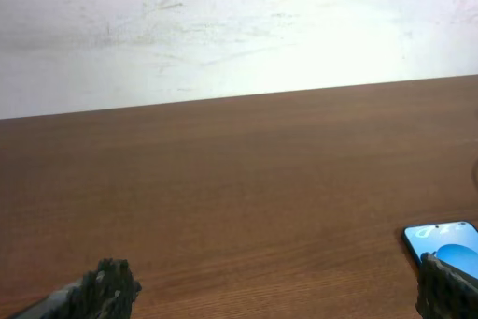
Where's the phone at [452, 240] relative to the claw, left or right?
right

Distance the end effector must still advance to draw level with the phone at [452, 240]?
164 mm

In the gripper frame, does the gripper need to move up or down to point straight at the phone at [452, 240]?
down

